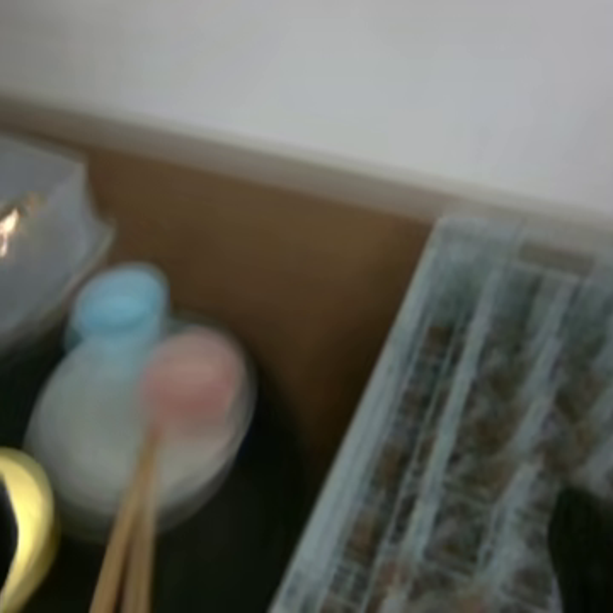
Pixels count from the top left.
To line up with the yellow bowl at [12, 467], the gripper should sidestep left.
Direction to move the gripper sideways, away from the light-blue cup at [118, 312]: right.
Along the image's vertical axis, the light-blue cup at [118, 312] is displaced from the yellow bowl at [12, 467] in this direction: up.
